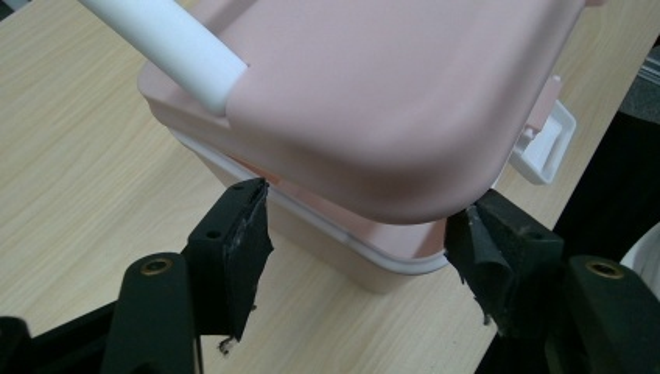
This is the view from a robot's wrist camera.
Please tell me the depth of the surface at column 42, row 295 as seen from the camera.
~26.4 centimetres
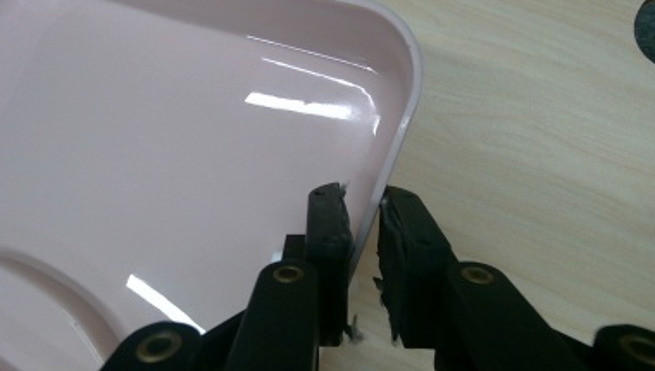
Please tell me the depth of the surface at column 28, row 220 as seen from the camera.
~22.9 centimetres
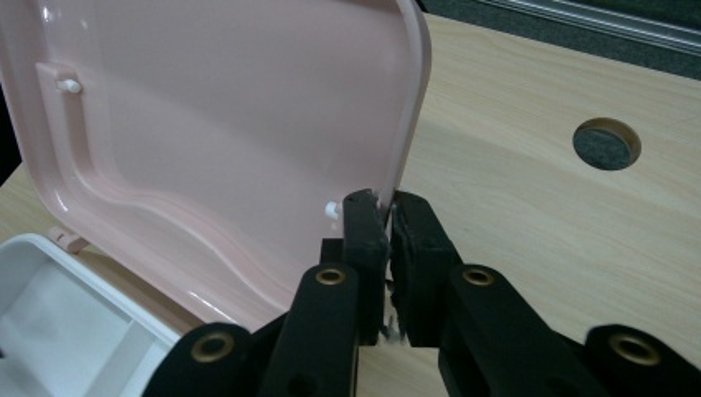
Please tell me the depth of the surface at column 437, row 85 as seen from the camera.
~34.0 centimetres
